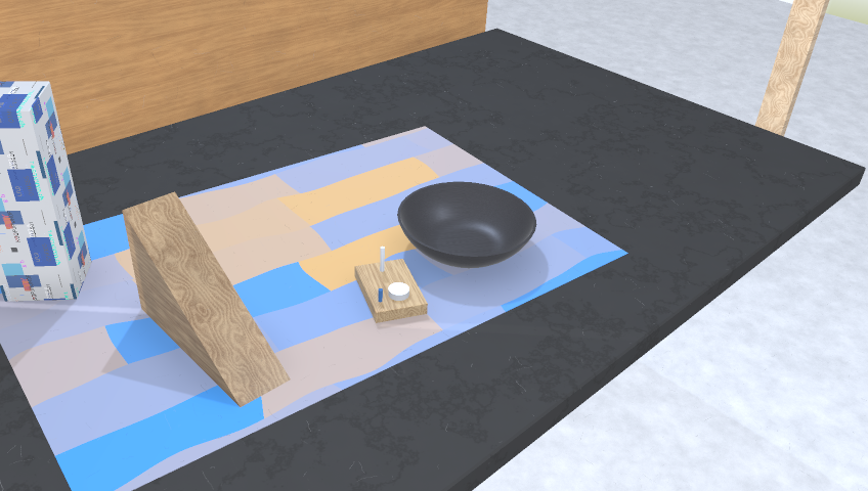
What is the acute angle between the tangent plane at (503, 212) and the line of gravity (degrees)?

39 deg

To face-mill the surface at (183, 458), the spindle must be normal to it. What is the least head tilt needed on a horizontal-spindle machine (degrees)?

89 deg

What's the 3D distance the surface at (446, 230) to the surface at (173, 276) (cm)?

31.6 cm

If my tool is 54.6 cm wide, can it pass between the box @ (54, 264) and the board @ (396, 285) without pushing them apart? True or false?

False

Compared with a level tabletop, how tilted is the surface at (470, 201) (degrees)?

53 deg

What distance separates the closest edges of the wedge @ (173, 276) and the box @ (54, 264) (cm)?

6.4 cm

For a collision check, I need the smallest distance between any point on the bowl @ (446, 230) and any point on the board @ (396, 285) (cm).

1.7 cm

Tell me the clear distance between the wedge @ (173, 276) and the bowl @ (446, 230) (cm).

18.7 cm

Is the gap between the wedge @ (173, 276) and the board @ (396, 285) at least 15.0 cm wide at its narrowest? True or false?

False

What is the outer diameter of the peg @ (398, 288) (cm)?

2.0 cm

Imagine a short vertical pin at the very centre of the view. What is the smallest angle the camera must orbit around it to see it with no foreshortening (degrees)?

34 deg

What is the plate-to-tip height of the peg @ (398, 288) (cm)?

0.7 cm

